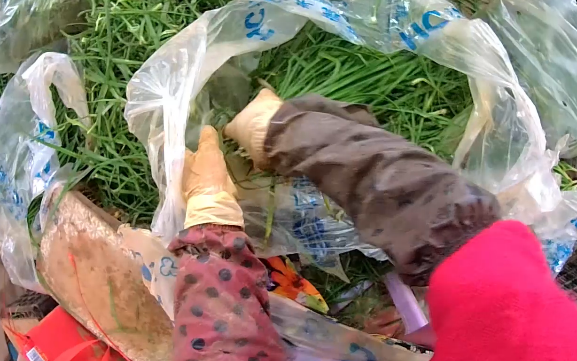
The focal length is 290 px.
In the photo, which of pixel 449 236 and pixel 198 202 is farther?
pixel 198 202

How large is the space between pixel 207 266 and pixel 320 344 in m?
0.155

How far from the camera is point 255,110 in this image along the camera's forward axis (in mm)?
386

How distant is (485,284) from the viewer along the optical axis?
0.480 feet

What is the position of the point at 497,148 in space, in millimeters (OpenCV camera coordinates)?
(340, -51, 378)

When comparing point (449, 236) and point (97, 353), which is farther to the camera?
point (97, 353)

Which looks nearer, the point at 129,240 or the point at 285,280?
the point at 129,240

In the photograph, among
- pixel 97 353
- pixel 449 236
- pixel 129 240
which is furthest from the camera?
pixel 97 353

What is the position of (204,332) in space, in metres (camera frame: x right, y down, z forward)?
(-0.072, 0.127, 0.210)

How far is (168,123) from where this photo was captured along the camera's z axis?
25.5 centimetres

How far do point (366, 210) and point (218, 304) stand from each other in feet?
0.514

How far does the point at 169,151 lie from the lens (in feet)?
0.847

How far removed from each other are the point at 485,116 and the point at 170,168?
1.566 feet

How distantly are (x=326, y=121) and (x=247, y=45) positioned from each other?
0.202 m

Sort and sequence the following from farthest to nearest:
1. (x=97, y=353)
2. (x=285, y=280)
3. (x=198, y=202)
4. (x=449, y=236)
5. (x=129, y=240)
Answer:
(x=97, y=353), (x=285, y=280), (x=129, y=240), (x=198, y=202), (x=449, y=236)

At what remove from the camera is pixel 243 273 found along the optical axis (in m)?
0.248

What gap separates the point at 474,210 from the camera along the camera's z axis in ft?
0.615

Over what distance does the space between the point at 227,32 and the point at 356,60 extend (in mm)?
212

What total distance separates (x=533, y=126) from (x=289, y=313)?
0.412 metres

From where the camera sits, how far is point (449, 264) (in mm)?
182

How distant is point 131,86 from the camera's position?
0.865 ft

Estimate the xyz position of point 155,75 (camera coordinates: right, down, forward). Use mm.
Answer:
(-132, -102, 250)

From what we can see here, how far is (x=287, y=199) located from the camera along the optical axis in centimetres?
43.1
